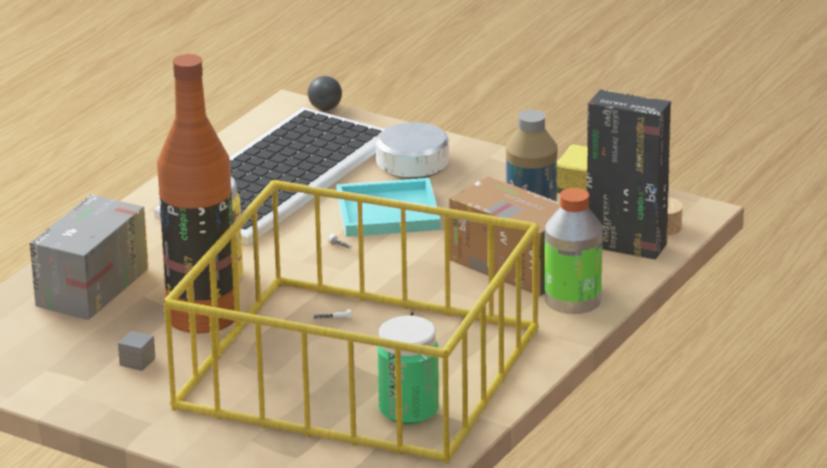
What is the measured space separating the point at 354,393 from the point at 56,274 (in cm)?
42.0

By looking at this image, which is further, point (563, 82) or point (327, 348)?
point (563, 82)

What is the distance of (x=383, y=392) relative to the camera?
2.923 metres

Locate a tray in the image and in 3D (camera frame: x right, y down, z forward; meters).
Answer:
(388, 216), at (-0.028, -0.019, 3.312)

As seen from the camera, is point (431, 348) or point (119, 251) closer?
point (431, 348)

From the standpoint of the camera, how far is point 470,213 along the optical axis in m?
3.053

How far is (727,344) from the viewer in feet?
15.012

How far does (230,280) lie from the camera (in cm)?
308.9

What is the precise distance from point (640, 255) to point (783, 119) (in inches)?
82.38

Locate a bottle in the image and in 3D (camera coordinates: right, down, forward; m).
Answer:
(532,156), at (0.132, -0.086, 3.250)

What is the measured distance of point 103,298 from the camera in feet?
10.315

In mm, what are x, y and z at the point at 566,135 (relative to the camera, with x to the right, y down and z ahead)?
(272, -176, 5223)

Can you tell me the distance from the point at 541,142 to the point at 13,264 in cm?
178.4

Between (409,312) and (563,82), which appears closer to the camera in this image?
(409,312)

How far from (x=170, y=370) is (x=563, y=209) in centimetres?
45.6

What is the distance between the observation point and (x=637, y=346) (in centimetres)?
457.5

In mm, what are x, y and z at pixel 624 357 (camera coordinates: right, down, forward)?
(327, 191, 4547)

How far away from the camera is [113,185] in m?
5.081

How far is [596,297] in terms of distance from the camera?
3123 mm
